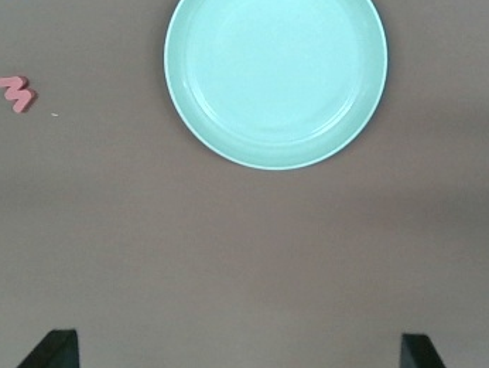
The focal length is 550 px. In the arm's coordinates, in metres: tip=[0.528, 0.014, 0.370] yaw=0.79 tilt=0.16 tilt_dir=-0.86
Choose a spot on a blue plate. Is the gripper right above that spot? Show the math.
Blue plate: at (274, 48)
Where the gripper would land: (269, 104)
Gap right in the picture ≈ 0.006 m
Gap up in the picture ≈ 0.052 m
Picture right, in the arm's axes = (cos(yaw), sin(yaw)) = (cos(0.79), sin(0.79)) = (0.704, 0.710)
Picture up, in the arm's axes = (-sin(yaw), cos(yaw)) = (-0.710, 0.704)
Move = gap right * picture right + gap up * picture up = 0.006 * (0.704, 0.710) + 0.052 * (-0.710, 0.704) = (-0.033, 0.041) m
Goal = tip + move = (0.528, 0.014) + (-0.033, 0.041) = (0.495, 0.055) m
Length of the move = sqrt((-0.033)^2 + 0.041^2) = 0.053 m
Lined up (within 0.02 m)? 0.053 >= 0.02, so no
